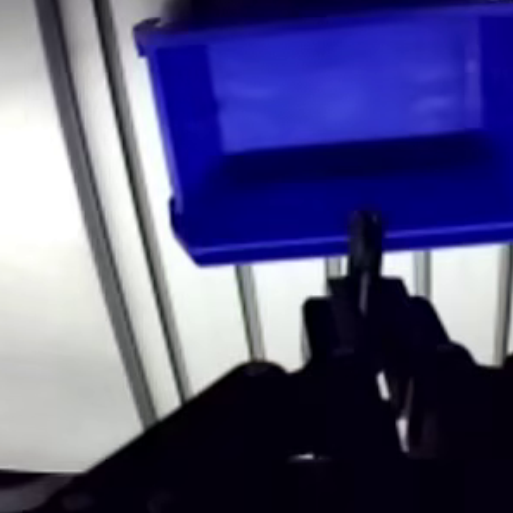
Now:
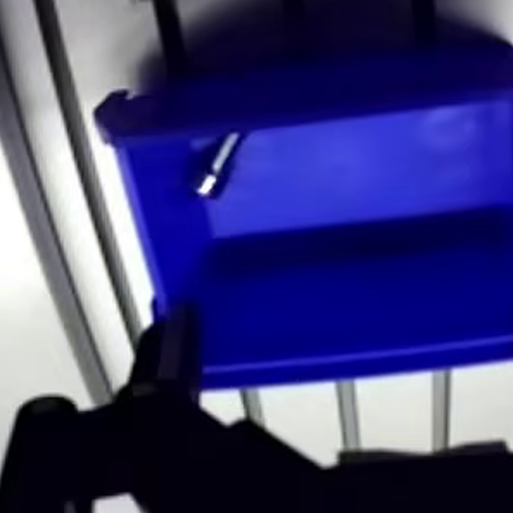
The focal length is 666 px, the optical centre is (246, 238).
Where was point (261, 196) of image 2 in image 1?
[266, 115]
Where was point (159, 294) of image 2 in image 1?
[176, 192]
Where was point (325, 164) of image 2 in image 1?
[321, 89]
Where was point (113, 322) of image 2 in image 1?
[129, 231]
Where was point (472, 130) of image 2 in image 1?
[445, 64]
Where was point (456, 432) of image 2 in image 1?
hidden
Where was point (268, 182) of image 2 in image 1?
[272, 103]
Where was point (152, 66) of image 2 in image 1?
[180, 2]
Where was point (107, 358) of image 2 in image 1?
[122, 267]
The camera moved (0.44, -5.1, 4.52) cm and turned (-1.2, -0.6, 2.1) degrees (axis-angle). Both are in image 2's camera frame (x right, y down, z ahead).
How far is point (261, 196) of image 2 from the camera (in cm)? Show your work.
In image 1: (266, 115)
Lens distortion: small
Without the rotation = (266, 115) rotated by (1.2, 0.6, -2.1) degrees = (268, 100)
Parallax in y = 100 − 196 = -96 px
Pixels from centre = 100 − 238 = -138 px
Depth = (focal length × move down − pixels from centre × move ahead) ÷ parallax = (666 × (-5.1) − (-138) × 4.52) ÷ (-96) = (-3396.6 − (-623.76)) ÷ (-96) = -2772.84 ÷ (-96) = 28.9 cm
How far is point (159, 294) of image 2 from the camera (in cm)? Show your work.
In image 1: (176, 192)
Lens distortion: small
Without the rotation = (176, 192) rotated by (1.2, 0.6, -2.1) degrees = (181, 180)
Parallax in y = 180 − 294 = -114 px
Pixels from centre = 180 − 238 = -58 px
Depth = (focal length × move down − pixels from centre × move ahead) ÷ parallax = (666 × (-5.1) − (-58) × 4.52) ÷ (-114) = (-3396.6 − (-262.16)) ÷ (-114) = -3134.44 ÷ (-114) = 27.5 cm
